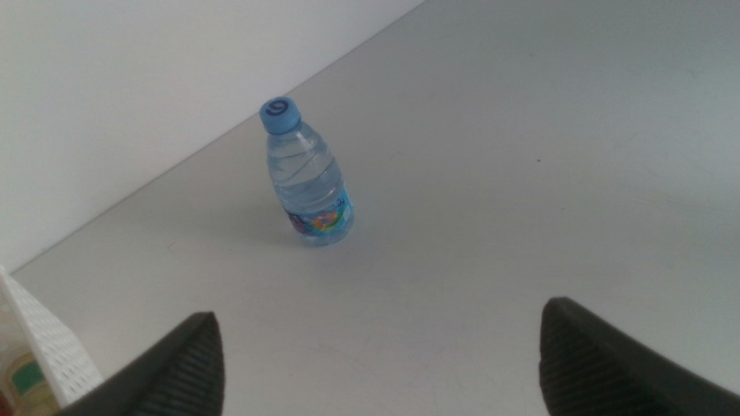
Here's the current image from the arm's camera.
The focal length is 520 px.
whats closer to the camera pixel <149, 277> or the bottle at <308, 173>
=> The bottle at <308, 173>.
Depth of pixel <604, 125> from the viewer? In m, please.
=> 0.564 m.
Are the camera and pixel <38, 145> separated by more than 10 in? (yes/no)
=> Yes.
